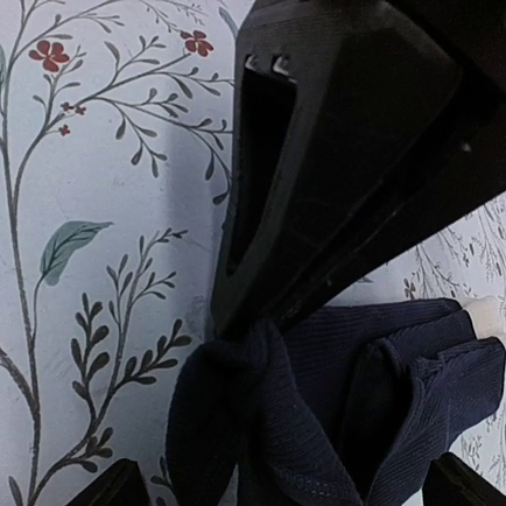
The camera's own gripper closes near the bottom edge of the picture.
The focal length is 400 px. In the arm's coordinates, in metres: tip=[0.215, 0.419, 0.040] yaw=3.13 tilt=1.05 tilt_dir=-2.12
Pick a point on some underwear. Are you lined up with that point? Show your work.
Underwear: pixel (372, 373)
Going straight down, the gripper lands at: (286, 480)
Error right in the image ≈ 0.062 m
Error up in the image ≈ 0.036 m
Image right, in the arm's axes = (cos(yaw), sin(yaw)) = (cos(3.13), sin(3.13)) = (-1.000, 0.012)
Image up, in the arm's axes = (-sin(yaw), cos(yaw)) = (-0.012, -1.000)
Move = error right × image right + error up × image up = 0.062 × (-1.000, 0.012) + 0.036 × (-0.012, -1.000) = (-0.062, -0.035) m
New position = tip + move = (0.215, 0.419) + (-0.062, -0.035) = (0.153, 0.384) m
Distance to move = √((-0.062)² + (-0.035)²) = 0.071 m
Lined up (within 0.02 m)? 0.071 ≥ 0.02, so no
